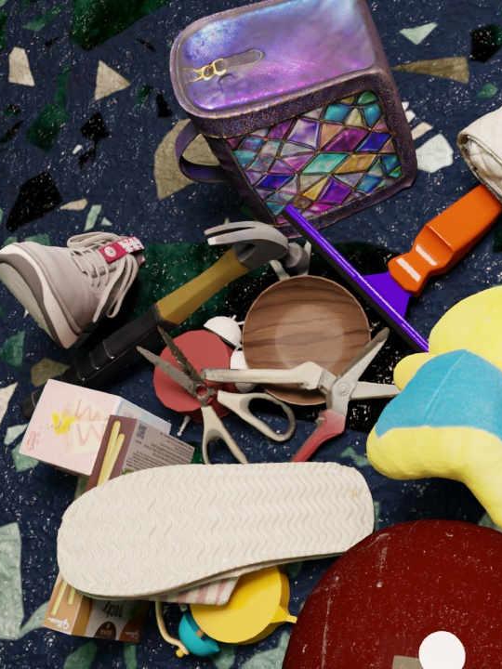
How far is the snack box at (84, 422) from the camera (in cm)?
82.9
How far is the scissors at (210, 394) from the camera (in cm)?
79.2
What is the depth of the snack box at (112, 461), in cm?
77.4
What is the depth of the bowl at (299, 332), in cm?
79.6
